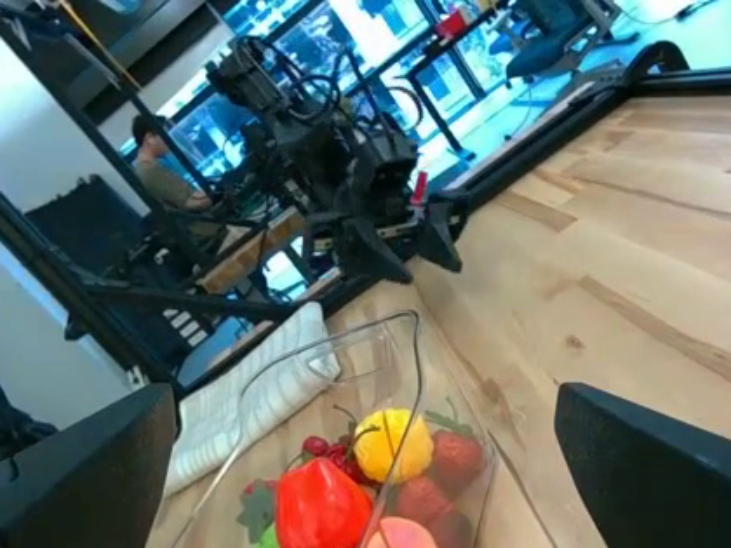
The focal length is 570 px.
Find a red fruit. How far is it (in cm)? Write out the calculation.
Pixel: (422, 498)
Edge pixels: (406, 481), (431, 519)
Size in the image = √((431 - 406)² + (519 - 481)²) = 45 px
Physical size ≈ 2.5 cm
Distance = focal length × physical size / size in the image = 570 × 2.5 / 45 = 31.7 cm
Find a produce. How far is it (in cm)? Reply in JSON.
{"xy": [324, 507], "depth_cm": 30.5}
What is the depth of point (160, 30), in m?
4.390
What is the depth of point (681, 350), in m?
0.331
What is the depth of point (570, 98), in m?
0.797
